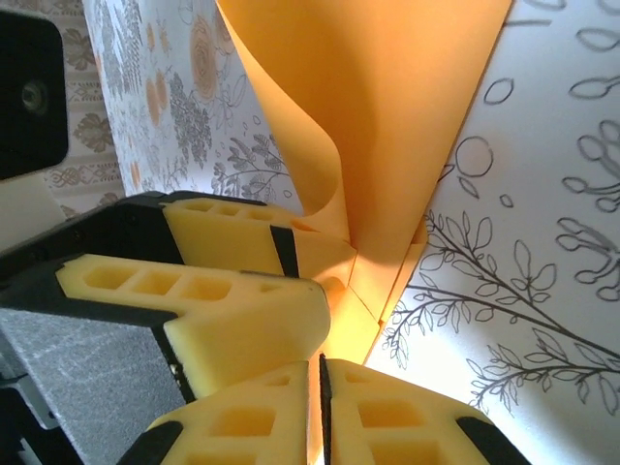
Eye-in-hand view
Which has more distance from the camera: the spot at pixel [169, 85] or the spot at pixel [600, 272]? Use a full sentence.
Answer: Measured from the camera, the farther of the spot at pixel [600, 272] and the spot at pixel [169, 85] is the spot at pixel [169, 85].
The spot at pixel [366, 196] vs the spot at pixel [544, 75]: is the first one nearer the camera? Reply YES or NO.
Answer: NO
Estimate the real-world distance between the spot at pixel [128, 164] and the spot at pixel [366, 196]. (in meters) Use a full sentence.
Answer: As the crow flies, the spot at pixel [128, 164] to the spot at pixel [366, 196] is 0.517 m.
